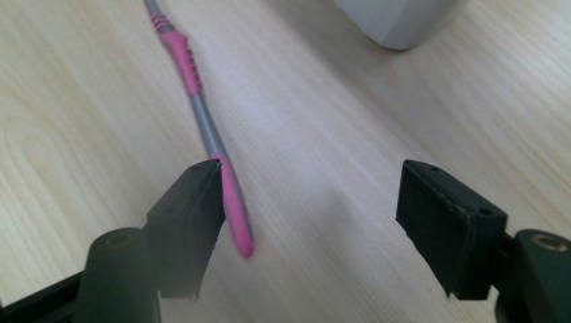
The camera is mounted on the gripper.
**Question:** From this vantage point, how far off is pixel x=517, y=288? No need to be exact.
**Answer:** 6 centimeters

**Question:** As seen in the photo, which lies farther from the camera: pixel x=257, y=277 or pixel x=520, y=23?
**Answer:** pixel x=520, y=23

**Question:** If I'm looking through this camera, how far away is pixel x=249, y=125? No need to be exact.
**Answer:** 15 centimeters

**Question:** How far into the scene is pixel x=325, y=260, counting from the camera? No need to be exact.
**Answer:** 14 centimeters

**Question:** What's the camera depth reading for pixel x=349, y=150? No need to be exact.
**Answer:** 15 centimeters

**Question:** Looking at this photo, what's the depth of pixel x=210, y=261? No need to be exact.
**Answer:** 13 centimeters

